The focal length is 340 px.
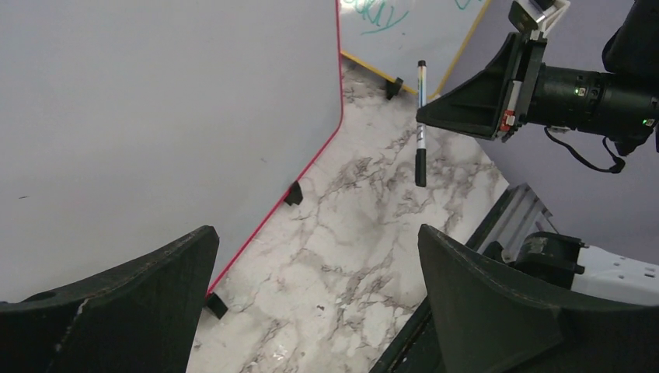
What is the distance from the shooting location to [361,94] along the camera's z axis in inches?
23.31

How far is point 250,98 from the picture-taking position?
0.292 metres

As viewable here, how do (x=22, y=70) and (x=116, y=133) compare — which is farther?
(x=116, y=133)

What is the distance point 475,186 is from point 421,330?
1.044 feet

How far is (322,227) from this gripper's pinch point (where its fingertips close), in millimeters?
291

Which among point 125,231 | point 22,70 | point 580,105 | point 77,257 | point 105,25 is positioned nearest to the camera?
point 22,70

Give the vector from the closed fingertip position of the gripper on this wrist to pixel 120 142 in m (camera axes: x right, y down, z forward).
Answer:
(-0.117, -0.047, 0.047)

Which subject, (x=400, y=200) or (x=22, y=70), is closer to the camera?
(x=22, y=70)

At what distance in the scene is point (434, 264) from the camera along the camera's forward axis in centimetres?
12.3

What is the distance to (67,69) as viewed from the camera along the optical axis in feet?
0.529

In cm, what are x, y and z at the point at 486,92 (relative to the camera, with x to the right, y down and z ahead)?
(15.9, -10.1, 34.5)

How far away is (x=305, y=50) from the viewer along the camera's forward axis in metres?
0.353

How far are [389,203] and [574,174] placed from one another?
42.8 centimetres

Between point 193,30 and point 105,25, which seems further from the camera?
point 193,30

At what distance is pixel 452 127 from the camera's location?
0.358 m

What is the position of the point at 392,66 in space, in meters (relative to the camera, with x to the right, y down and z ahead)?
(0.104, -0.217, 0.587)

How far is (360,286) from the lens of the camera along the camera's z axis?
0.431m

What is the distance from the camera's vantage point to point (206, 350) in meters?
0.318

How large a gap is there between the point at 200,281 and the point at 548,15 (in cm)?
36.9

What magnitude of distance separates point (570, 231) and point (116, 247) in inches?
32.36

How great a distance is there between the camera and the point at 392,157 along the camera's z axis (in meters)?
0.563

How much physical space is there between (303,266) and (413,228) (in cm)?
20.1

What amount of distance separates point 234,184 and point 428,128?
45.4cm

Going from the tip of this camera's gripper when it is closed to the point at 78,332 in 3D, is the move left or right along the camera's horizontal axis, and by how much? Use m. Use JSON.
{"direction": "left", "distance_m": 0.044}

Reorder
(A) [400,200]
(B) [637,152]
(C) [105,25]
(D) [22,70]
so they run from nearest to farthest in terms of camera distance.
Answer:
(D) [22,70]
(C) [105,25]
(A) [400,200]
(B) [637,152]

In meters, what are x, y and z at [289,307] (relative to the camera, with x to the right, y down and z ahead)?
(-0.048, 0.130, 0.374)

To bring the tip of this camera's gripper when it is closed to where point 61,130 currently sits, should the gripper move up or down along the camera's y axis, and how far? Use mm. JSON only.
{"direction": "up", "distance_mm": 49}
